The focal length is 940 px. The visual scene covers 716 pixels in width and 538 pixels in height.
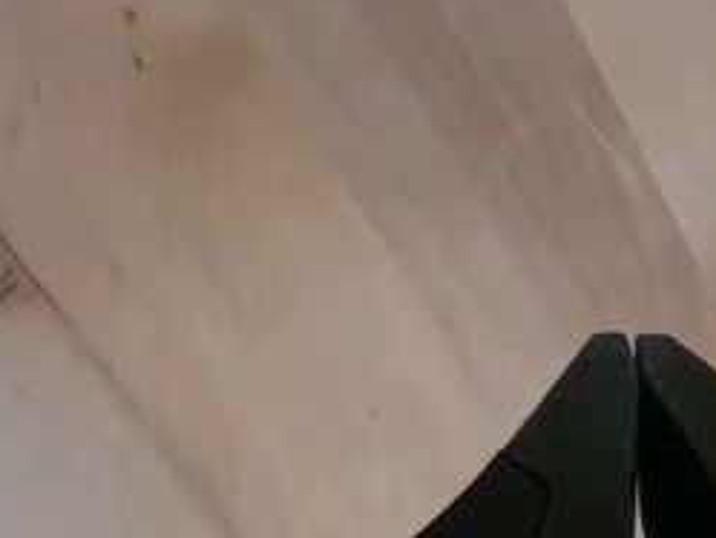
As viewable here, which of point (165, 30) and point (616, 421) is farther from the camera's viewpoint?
point (165, 30)

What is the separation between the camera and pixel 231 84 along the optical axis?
143 mm

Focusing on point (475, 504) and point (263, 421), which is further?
point (263, 421)

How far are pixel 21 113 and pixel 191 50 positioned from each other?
25 millimetres

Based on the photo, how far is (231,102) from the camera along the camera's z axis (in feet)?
0.473

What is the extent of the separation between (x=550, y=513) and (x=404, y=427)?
9.9 centimetres

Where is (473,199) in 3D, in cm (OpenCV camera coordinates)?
(1.9, -1.1, 15.1)

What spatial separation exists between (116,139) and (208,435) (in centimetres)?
4.9

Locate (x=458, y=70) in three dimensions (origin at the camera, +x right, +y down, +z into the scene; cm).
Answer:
(1.6, -3.1, 14.4)

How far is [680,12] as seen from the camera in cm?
14.3

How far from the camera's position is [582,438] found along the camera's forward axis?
0.076 meters

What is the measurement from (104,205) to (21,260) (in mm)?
14

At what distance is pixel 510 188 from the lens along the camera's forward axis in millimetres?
151

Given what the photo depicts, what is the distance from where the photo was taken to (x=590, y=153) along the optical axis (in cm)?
15.0

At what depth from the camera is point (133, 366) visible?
0.512 feet

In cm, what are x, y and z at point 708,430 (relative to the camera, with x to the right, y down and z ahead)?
(2.9, 1.4, 7.6)

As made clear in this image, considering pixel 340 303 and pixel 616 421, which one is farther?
pixel 340 303

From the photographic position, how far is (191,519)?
6.51 inches

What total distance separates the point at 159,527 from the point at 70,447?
0.065 feet

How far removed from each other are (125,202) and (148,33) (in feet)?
0.082

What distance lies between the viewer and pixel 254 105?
0.474 feet
